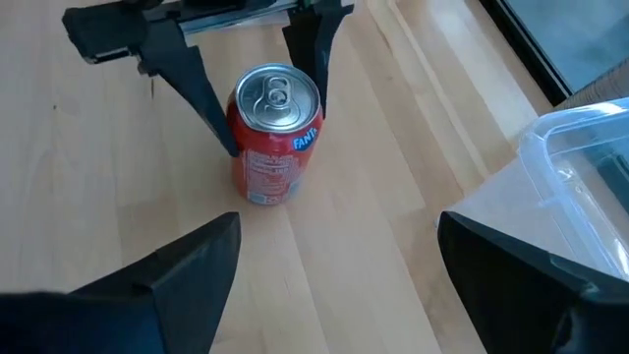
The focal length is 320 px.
Question: Straight-line distance, the spot at (213, 157) to the spot at (139, 239)? I need it in centimeters. Format: JSON
Answer: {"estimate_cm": 9.7}

Question: Given the spot at (29, 105) and the spot at (551, 329), return the one farther from the camera. Format: JSON
Answer: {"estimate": "spot at (29, 105)"}

Question: More than 21 cm between the camera and the spot at (215, 190)? Format: JSON
Answer: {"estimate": true}

